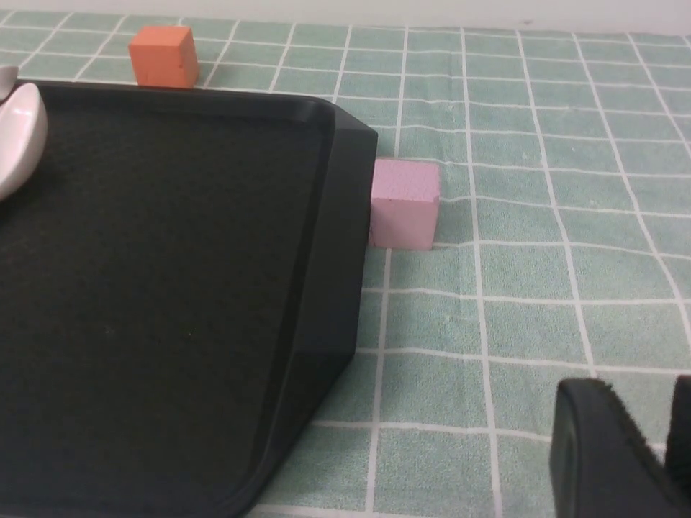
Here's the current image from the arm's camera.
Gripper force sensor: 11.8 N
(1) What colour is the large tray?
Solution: The large tray is black.
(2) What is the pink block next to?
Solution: The pink block is next to the right side of the tray.
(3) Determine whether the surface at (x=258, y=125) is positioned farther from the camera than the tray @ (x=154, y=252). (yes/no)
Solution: yes
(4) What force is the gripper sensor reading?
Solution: 11.8 N
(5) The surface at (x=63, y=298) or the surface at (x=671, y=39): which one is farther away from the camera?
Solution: the surface at (x=671, y=39)
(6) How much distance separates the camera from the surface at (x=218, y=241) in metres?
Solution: ~0.362 m
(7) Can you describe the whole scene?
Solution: A large black tray sits on a grey-green cloth with a grid of white lines, and a pale rounded object is partly visible at the left edge. An orange block is behind the tray and a pink block is beside it. Part of a dark gripper shows in the bottom right corner.
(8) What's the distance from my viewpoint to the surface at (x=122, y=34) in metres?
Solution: ~0.586 m
